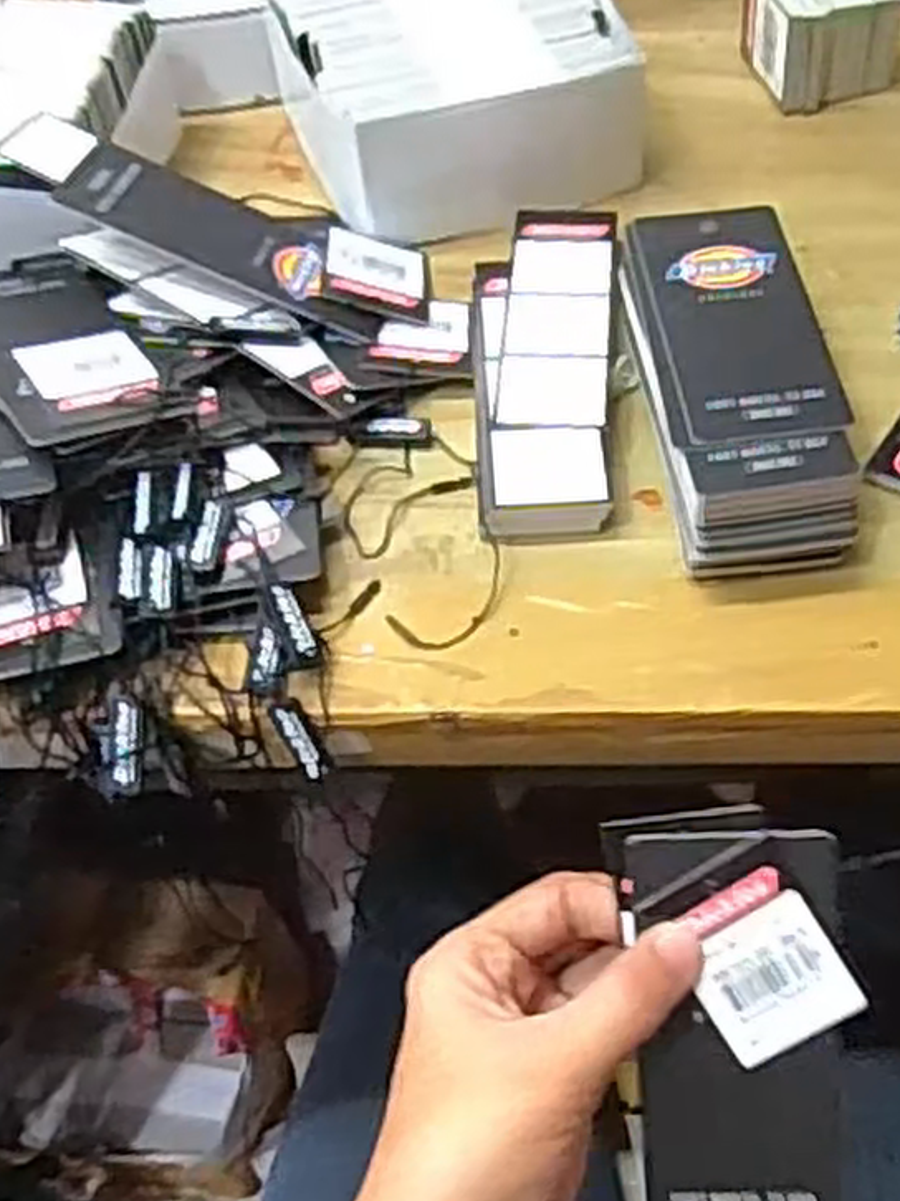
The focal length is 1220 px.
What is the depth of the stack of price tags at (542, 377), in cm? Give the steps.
Edges: (542, 214), (542, 539)
True size ≈ 11.1 cm
Size in the image = 539 − 214 = 325 px
Depth = focal length × true size ÷ size in the image = 1220 × 11.1 ÷ 325 = 41.7 cm
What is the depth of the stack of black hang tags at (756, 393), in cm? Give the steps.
Edges: (702, 212), (789, 571)
True size ≈ 11.9 cm
Size in the image = √((789 − 702)² + (571 − 212)²) = 369 px
Depth = focal length × true size ÷ size in the image = 1220 × 11.9 ÷ 369 = 39.3 cm
